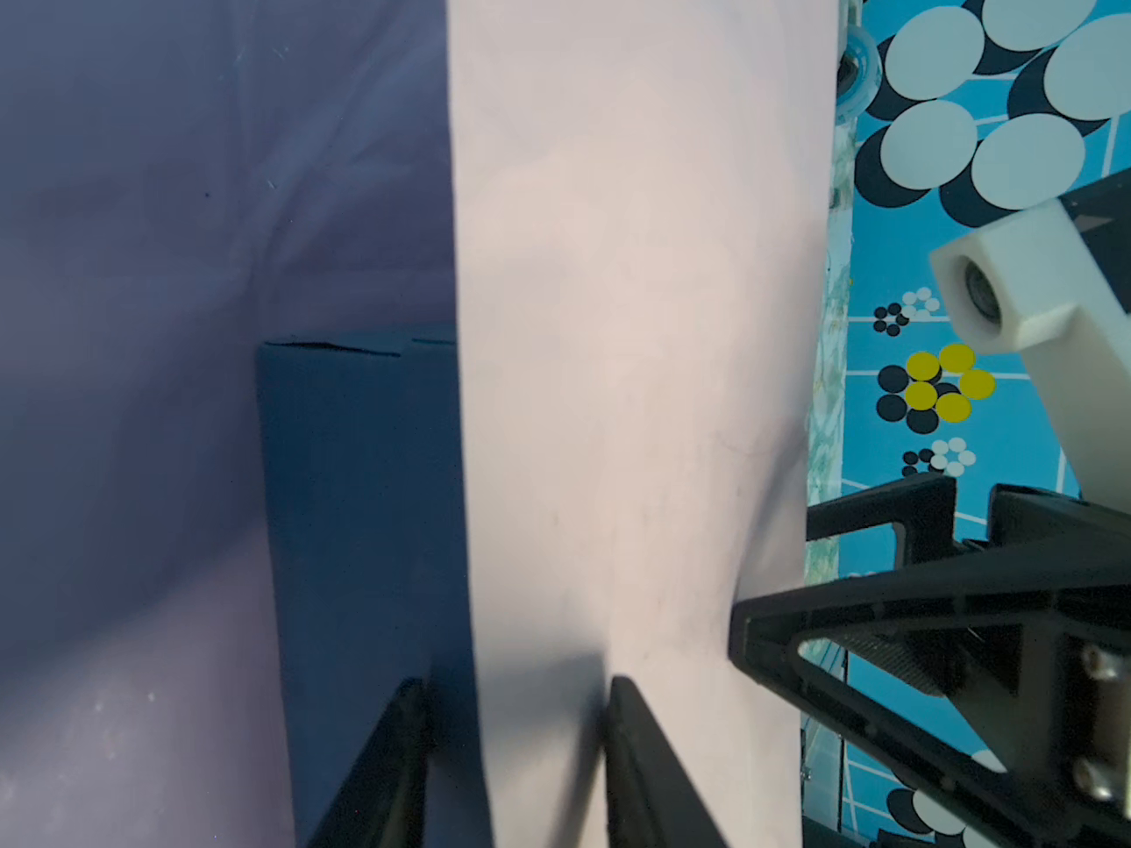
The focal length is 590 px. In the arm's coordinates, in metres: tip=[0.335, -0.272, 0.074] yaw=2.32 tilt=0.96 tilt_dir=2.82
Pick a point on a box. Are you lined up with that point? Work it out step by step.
Box: pixel (354, 521)
Where the gripper would land if lowered vertically: (508, 711)
Error right in the image ≈ -0.010 m
Error up in the image ≈ 0.027 m
Image right, in the arm's axes = (cos(yaw), sin(yaw)) = (cos(2.32), sin(2.32)) = (-0.681, 0.732)
Image up, in the arm's axes = (-sin(yaw), cos(yaw)) = (-0.732, -0.681)
Move = error right * image right + error up * image up = -0.010 * (-0.681, 0.732) + 0.027 * (-0.732, -0.681) = (-0.013, -0.026) m
Goal = tip + move = (0.335, -0.272) + (-0.013, -0.026) = (0.322, -0.298) m
Distance to move = sqrt((-0.013)^2 + (-0.026)^2) = 0.029 m
Lined up (within 0.02 m)? 0.029 >= 0.02, so no
